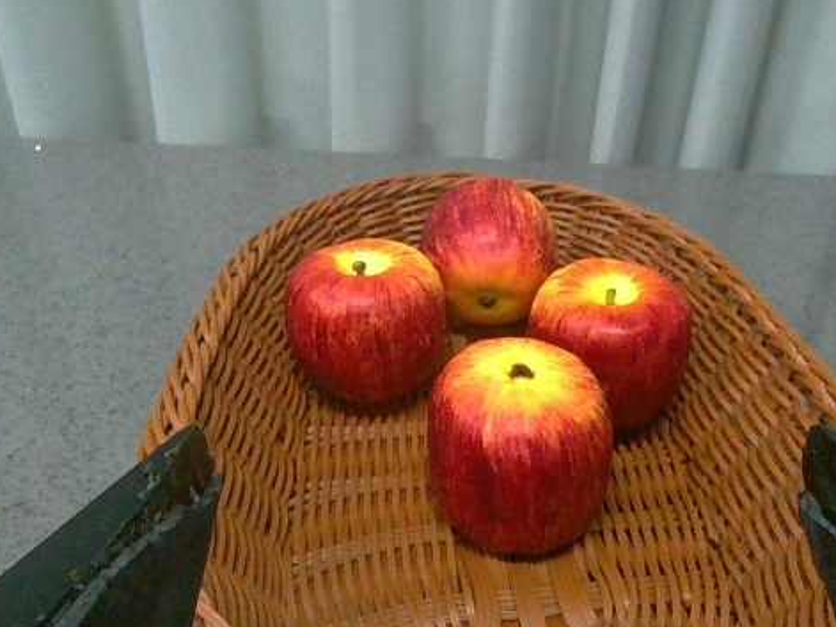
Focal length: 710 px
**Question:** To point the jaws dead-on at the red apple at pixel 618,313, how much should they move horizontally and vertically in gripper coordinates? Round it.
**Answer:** 7 centimetres right and 8 centimetres down

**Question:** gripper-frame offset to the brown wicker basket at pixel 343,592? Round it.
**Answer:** 4 centimetres left, 14 centimetres down and 8 centimetres forward

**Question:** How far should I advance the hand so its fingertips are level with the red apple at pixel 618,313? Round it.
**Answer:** ~16 centimetres

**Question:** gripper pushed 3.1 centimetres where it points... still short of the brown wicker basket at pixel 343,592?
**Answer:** yep

